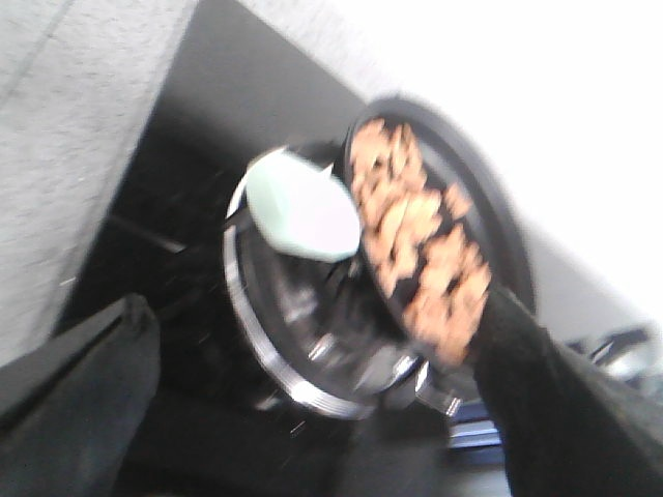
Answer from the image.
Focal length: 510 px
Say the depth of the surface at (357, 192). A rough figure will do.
26cm
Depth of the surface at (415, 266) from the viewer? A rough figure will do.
28cm
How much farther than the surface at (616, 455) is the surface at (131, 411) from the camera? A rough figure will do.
2cm
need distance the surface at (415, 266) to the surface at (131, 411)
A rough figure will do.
21cm
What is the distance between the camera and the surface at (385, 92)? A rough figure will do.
46cm
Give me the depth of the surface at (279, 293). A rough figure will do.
27cm
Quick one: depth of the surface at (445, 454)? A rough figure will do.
34cm
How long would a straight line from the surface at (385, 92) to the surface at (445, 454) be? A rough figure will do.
30cm
